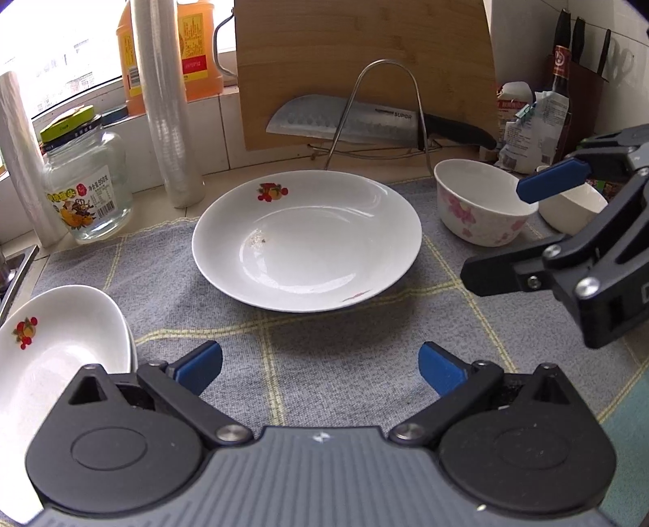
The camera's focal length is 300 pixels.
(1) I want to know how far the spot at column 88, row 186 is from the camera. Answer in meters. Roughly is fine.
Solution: 0.24m
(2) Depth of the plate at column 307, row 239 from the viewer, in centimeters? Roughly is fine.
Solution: 26cm
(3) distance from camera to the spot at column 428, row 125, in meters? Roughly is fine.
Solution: 0.31m
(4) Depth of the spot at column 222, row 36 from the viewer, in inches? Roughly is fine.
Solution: 13in
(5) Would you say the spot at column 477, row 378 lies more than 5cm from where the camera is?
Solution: yes
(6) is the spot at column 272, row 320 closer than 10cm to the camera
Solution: no
